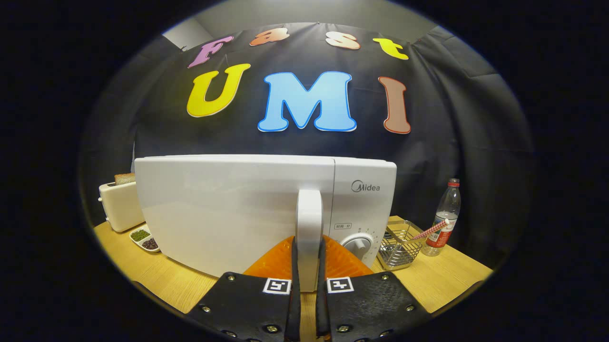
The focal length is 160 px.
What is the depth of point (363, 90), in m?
0.492
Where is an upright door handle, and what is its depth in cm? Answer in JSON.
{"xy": [309, 223], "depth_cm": 11.6}
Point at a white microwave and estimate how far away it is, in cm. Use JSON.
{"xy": [247, 209], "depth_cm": 14.2}
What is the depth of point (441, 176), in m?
0.508
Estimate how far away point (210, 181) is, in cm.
13.7
